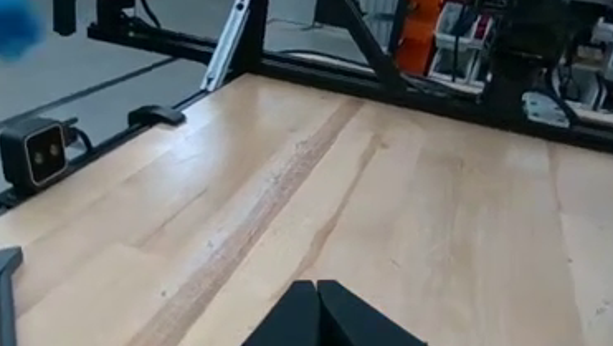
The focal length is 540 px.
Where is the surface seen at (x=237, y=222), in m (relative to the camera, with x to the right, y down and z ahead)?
(-0.058, 0.041, 0.431)

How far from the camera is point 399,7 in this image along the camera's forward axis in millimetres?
2696

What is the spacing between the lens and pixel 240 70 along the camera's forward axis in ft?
2.585

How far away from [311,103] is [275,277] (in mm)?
382

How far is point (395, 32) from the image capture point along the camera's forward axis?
273.4 cm

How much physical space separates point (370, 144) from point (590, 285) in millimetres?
273

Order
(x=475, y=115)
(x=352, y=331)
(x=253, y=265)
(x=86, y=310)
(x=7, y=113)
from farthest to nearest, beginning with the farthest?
1. (x=7, y=113)
2. (x=475, y=115)
3. (x=253, y=265)
4. (x=86, y=310)
5. (x=352, y=331)

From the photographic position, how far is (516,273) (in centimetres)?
42.2

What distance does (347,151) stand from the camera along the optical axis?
59.1cm

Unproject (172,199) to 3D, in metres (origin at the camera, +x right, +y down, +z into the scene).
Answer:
(-0.116, 0.023, 0.448)

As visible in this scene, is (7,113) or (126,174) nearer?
(126,174)

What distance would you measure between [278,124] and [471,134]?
24.9cm

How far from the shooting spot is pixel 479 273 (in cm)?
41.5

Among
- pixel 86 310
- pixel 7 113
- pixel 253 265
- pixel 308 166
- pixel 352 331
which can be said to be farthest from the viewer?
pixel 7 113

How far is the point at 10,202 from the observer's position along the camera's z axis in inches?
15.81

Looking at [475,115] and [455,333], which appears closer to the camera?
[455,333]

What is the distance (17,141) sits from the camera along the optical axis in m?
0.395

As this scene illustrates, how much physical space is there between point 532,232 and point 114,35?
0.676 metres

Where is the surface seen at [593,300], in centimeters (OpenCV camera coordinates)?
(21.2, 9.5, 40.6)

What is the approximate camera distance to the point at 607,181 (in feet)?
2.035

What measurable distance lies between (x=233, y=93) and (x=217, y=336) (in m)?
0.455

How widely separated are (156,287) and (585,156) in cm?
56.4
